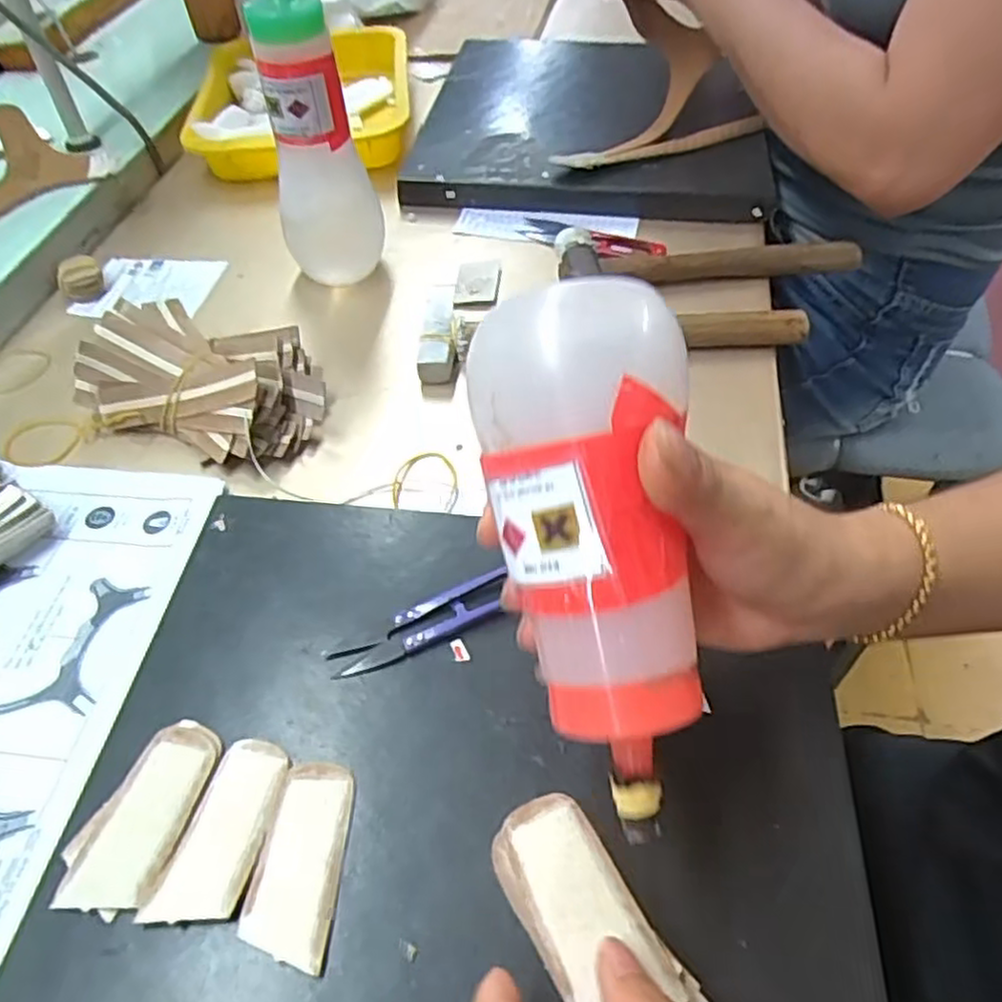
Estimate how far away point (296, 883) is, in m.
0.274
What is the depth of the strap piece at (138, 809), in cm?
28.7
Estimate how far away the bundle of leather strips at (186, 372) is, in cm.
44.7
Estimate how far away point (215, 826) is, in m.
0.280
